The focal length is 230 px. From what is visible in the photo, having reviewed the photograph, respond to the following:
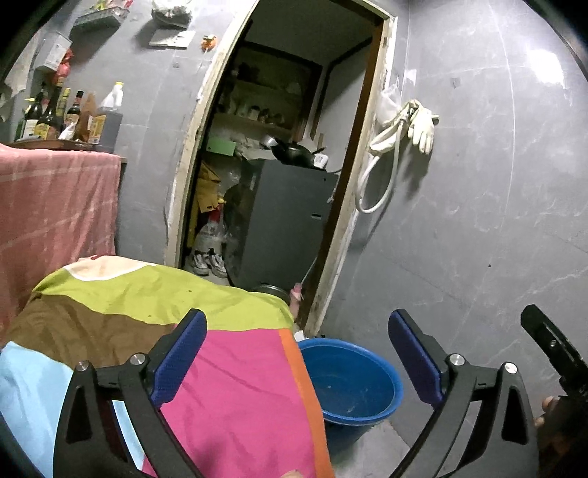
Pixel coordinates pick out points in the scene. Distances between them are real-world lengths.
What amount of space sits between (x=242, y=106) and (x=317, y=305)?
178.3 cm

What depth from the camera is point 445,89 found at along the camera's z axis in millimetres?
590

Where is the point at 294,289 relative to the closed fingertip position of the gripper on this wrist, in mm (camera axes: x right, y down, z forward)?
(-3, 193, 1098)

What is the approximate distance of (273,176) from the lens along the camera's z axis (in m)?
1.150

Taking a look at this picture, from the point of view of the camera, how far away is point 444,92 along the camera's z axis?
601 mm

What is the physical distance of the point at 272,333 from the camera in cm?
33.7

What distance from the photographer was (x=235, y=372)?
0.810 ft

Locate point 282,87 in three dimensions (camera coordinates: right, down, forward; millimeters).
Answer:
(-118, -1528, 1754)

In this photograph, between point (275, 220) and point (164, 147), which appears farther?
point (275, 220)

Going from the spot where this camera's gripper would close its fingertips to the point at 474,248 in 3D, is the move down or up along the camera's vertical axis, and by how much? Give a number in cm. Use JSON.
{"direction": "up", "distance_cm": 3.4}

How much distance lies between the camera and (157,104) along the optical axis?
21.87 inches

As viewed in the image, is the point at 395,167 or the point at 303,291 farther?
the point at 303,291

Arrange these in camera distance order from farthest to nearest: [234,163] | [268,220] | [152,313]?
[234,163]
[268,220]
[152,313]

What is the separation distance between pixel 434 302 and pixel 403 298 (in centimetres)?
14.7

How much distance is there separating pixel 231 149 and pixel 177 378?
6.296ft

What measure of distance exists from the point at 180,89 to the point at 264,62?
5.272 ft

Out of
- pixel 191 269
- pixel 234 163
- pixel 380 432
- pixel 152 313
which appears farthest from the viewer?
pixel 234 163

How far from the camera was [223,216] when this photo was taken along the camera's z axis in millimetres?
1711

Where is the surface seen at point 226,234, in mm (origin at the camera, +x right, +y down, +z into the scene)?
(-534, -104, 1702)

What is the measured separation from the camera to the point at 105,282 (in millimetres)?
303

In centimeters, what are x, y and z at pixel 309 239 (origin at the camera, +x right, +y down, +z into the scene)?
(9.0, -5.0, 136.5)

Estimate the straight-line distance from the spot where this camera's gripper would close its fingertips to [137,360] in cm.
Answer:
9.1

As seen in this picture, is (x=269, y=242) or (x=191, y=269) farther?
(x=191, y=269)

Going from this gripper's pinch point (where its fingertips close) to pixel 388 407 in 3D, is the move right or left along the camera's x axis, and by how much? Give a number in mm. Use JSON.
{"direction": "right", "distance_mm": 174}

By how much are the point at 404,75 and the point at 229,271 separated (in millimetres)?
1611

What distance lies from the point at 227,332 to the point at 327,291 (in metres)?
0.801

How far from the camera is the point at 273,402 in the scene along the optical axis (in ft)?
0.716
